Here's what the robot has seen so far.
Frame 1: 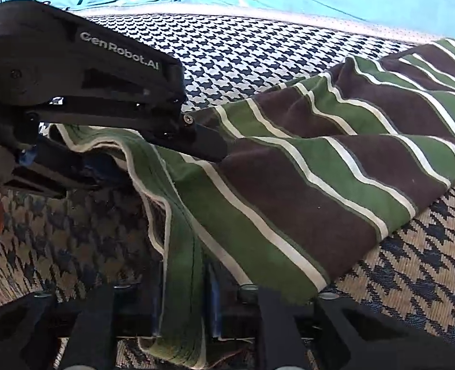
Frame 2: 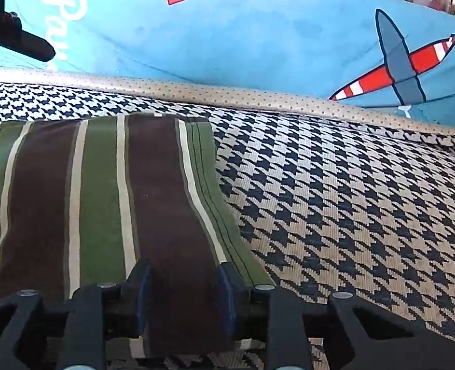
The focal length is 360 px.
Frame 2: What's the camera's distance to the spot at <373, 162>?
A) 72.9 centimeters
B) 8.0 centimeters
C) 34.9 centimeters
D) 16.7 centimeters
C) 34.9 centimeters
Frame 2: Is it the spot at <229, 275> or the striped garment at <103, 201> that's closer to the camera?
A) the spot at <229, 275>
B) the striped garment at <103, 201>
A) the spot at <229, 275>
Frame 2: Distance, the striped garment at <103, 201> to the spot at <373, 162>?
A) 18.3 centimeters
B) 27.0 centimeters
B) 27.0 centimeters
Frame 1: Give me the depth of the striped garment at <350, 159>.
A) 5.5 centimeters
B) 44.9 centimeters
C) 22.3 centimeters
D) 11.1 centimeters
C) 22.3 centimeters
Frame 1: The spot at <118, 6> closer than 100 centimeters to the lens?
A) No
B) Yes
B) Yes
